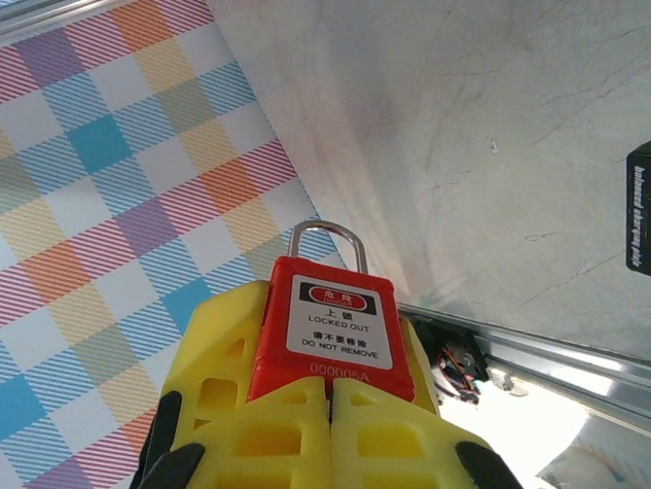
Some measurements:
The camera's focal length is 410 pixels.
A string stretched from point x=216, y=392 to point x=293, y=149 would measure 631 mm.
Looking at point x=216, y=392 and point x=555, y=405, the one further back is point x=555, y=405.
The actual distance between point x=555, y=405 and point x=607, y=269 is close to 186 mm.
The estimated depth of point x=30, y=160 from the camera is 714 mm.
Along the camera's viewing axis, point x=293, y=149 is 708 mm out.
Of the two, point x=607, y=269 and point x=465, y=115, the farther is point x=465, y=115.
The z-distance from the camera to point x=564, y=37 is 201 mm.
